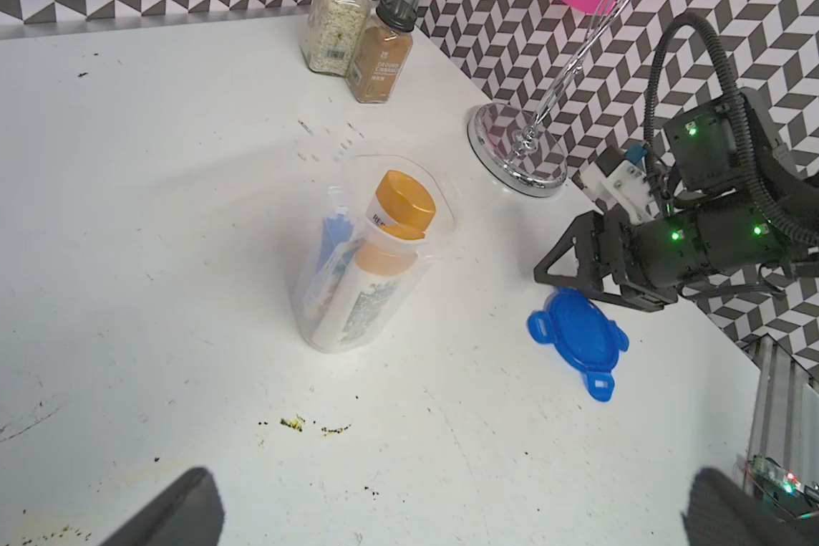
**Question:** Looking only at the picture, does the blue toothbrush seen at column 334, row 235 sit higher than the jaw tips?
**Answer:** yes

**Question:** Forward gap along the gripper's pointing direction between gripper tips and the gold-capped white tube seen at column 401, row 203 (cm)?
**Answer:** 21 centimetres

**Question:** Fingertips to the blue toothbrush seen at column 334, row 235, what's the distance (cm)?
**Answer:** 21 centimetres

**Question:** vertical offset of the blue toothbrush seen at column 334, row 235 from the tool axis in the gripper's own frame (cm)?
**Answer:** down by 6 centimetres

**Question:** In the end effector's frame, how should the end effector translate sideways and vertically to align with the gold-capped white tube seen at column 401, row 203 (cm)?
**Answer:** left by 2 centimetres; down by 5 centimetres

